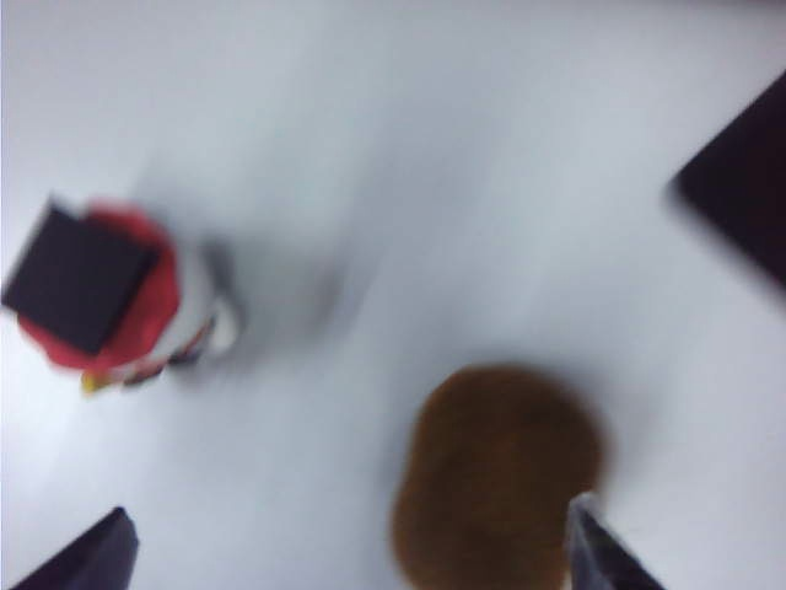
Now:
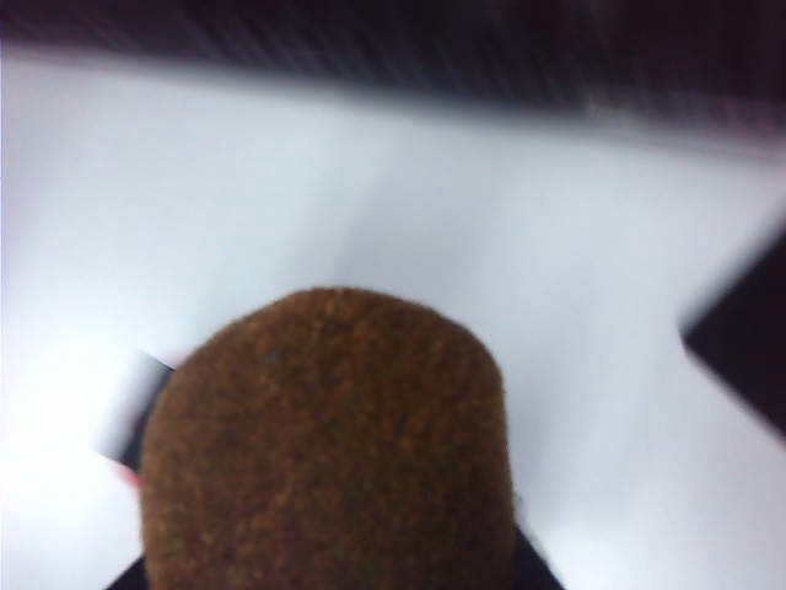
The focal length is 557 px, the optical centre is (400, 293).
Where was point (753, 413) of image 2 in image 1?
[742, 284]
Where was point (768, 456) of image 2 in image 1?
[755, 330]
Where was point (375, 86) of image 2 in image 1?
out of view
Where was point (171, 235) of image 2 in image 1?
[88, 93]
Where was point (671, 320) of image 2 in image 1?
[657, 182]
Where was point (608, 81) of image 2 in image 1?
out of view
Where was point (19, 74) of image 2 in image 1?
out of view
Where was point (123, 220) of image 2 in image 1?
[33, 77]
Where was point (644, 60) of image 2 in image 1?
out of view
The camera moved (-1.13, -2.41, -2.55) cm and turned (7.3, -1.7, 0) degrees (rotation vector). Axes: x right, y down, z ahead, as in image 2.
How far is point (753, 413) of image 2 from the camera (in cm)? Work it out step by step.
In image 1: (742, 284)
Lens distortion: small
Corrected for the turn = (742, 284) rotated by (-7.3, 1.7, 0) degrees = (767, 356)
Parallax in y = 356 - 413 = -57 px
Pixels from centre = 356 - 293 = 63 px
Depth = (focal length * move down - pixels from centre * move ahead) / parallax = (557 * (-2.41) - 63 * (-2.55)) / (-57) = (-1342.37 - (-160.65)) / (-57) = -1181.72 / (-57) = 20.7 cm
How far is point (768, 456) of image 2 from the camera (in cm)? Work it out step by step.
In image 1: (755, 330)
Lens distortion: small
Corrected for the turn = (755, 330) rotated by (-7.3, 1.7, 0) degrees = (785, 404)
Parallax in y = 404 - 456 = -52 px
Pixels from centre = 404 - 293 = 111 px
Depth = (focal length * move down - pixels from centre * move ahead) / parallax = (557 * (-2.41) - 111 * (-2.55)) / (-52) = (-1342.37 - (-283.05)) / (-52) = -1059.32 / (-52) = 20.4 cm
